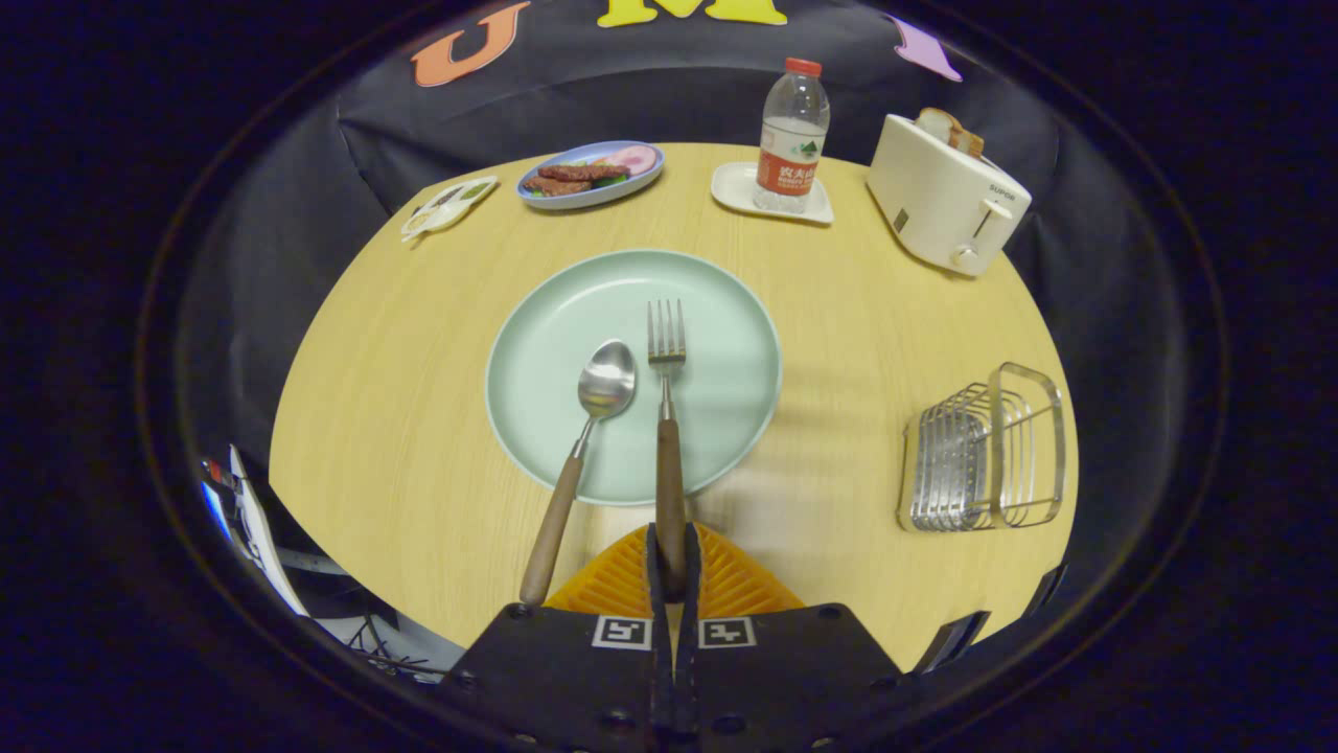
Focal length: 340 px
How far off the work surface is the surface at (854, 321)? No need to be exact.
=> It's 0 cm up.
